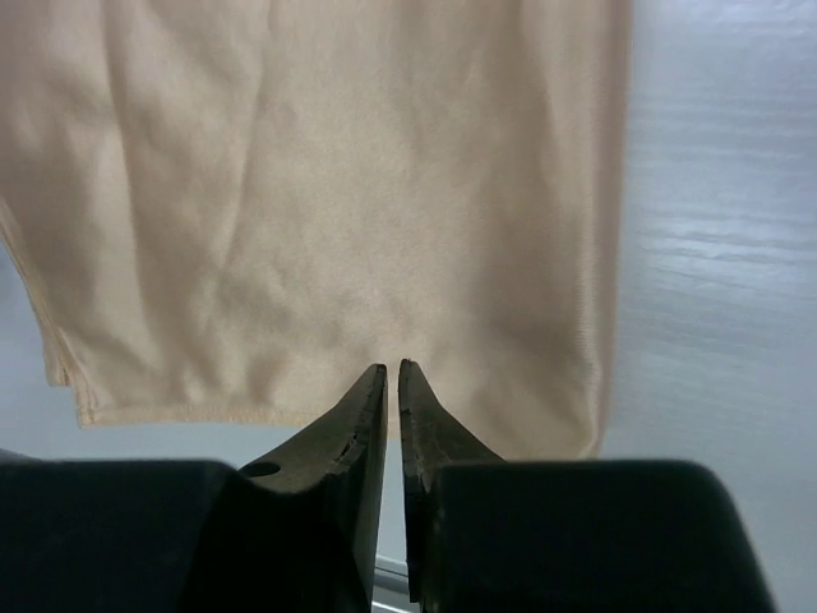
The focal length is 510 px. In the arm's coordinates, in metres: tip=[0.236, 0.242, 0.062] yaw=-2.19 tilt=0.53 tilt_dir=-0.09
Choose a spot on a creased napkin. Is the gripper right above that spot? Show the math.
Creased napkin: pixel (319, 192)
Spot straight below the gripper: (424, 324)
Error right in the picture ≈ -0.035 m
Error up in the picture ≈ 0.046 m
Picture right, in the arm's axes = (cos(yaw), sin(yaw)) = (cos(-2.19), sin(-2.19)) = (-0.580, -0.814)
Picture up, in the arm's axes = (-sin(yaw), cos(yaw)) = (0.814, -0.580)
Move = error right × picture right + error up × picture up = -0.035 × (-0.580, -0.814) + 0.046 × (0.814, -0.580) = (0.058, 0.002) m
New position = tip + move = (0.236, 0.242) + (0.058, 0.002) = (0.294, 0.244) m
Length of the move = √(0.058² + 0.002²) = 0.058 m
Lined up (within 0.02 m)? 0.058 ≥ 0.02, so no
